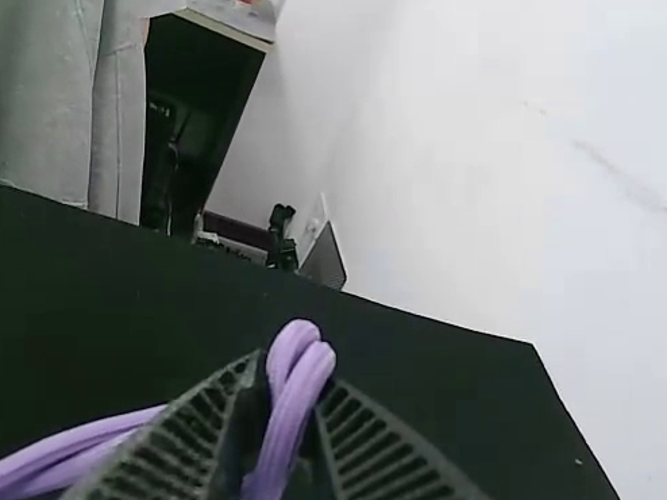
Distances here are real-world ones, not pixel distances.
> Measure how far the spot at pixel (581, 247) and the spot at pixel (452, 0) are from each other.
81.3 centimeters
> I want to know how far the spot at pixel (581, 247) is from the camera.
82.5 centimeters
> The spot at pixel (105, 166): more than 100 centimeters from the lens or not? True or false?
false
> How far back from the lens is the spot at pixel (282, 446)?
11.6 centimeters
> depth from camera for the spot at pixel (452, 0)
140.6 centimeters
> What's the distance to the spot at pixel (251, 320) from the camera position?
55.6 centimeters
